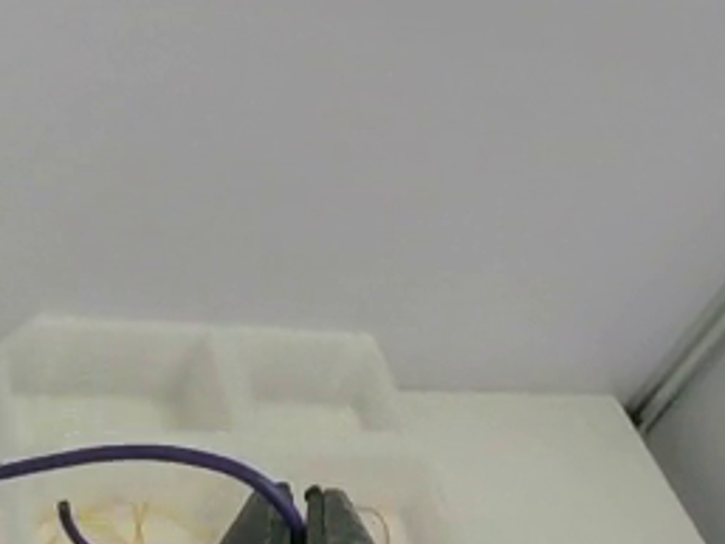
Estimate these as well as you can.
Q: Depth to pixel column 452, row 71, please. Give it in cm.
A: Depth: 78.6 centimeters.
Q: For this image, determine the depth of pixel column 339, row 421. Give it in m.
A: Pixel column 339, row 421 sits about 0.945 meters away.
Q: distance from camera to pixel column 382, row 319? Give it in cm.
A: Depth: 94.1 centimeters.
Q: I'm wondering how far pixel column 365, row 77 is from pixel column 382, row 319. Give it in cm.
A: Around 24.6 centimeters, point to point.
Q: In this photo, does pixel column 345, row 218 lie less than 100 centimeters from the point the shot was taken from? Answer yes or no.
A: Yes.
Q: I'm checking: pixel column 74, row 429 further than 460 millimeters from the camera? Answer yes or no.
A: Yes.
